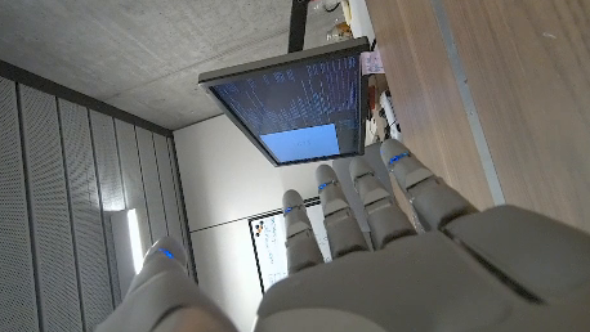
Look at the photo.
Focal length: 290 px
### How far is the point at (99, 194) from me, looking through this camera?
Approx. 64.5 inches

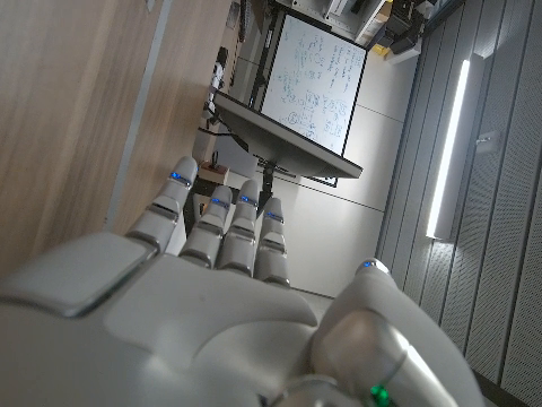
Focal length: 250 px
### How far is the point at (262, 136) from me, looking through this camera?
Approx. 23.6 inches

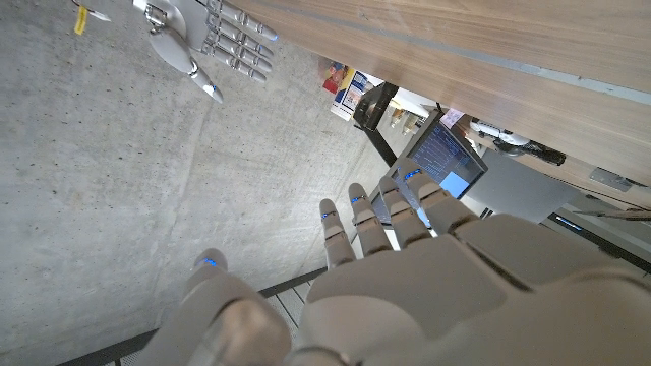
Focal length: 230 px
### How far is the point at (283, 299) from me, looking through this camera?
Approx. 72.5 inches

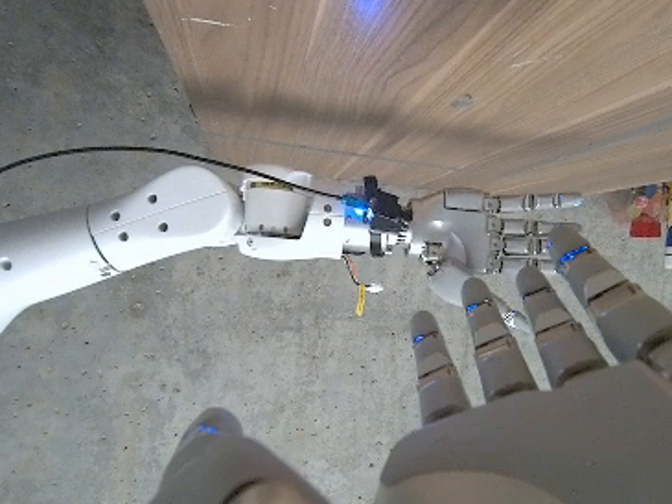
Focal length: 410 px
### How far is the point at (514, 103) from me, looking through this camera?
Approx. 15.1 inches

